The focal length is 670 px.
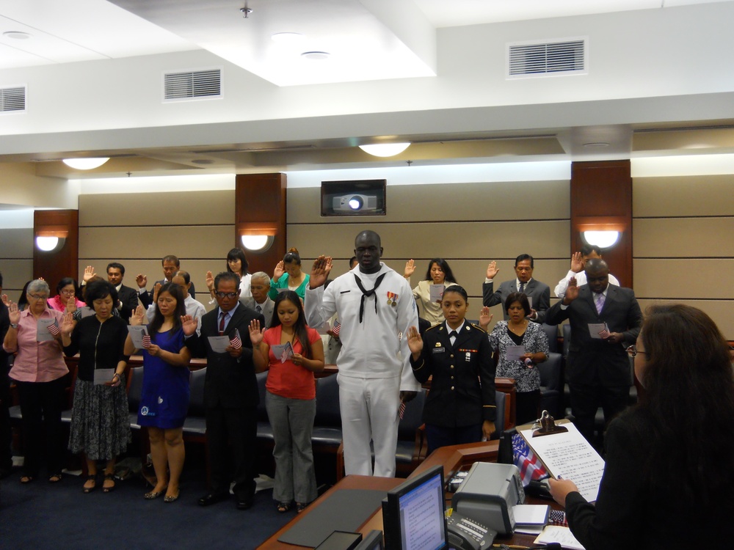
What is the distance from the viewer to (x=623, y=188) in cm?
705

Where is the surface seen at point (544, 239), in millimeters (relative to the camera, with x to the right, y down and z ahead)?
(2002, -402, 7562)

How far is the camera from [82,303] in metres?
6.48

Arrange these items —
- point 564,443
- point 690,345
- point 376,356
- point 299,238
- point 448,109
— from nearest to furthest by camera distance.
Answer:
point 690,345 → point 564,443 → point 376,356 → point 448,109 → point 299,238

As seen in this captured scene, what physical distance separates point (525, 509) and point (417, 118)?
4.07m

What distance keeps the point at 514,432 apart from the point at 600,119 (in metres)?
3.55

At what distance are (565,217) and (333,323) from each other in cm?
338

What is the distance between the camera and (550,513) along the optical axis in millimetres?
2195

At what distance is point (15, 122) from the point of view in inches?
283

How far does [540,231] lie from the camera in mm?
7578

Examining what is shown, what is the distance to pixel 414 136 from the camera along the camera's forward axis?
18.9 ft

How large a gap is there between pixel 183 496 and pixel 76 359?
1676 mm

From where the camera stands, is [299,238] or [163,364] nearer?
[163,364]

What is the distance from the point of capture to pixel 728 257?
702 cm

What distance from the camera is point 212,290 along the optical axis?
5855 millimetres

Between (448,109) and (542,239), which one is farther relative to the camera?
(542,239)

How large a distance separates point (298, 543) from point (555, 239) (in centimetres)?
616

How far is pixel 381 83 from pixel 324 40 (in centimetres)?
139

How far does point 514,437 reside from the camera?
2.46m

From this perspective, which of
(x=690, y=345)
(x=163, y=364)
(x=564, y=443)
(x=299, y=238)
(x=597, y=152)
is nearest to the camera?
(x=690, y=345)

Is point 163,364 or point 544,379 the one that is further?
point 544,379

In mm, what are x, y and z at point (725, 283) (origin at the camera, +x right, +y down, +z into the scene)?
(3759, 88, 7020)

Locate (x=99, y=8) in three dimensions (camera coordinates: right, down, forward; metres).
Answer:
(-2.11, -2.11, 5.29)
